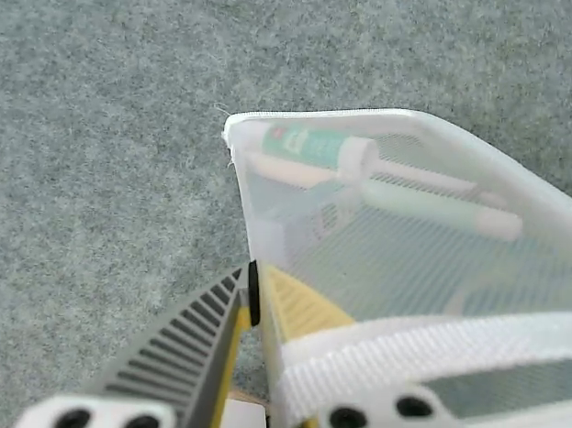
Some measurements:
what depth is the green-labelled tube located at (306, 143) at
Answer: That's 20.4 cm.
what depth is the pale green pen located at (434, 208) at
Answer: That's 20.1 cm.
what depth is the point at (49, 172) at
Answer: That's 24.2 cm.
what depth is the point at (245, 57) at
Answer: That's 24.7 cm.
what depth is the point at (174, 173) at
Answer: That's 25.0 cm.
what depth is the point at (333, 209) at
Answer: That's 20.1 cm.
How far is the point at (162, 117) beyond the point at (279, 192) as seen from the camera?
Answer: Estimated 4.3 cm.
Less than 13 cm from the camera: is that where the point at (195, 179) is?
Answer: No
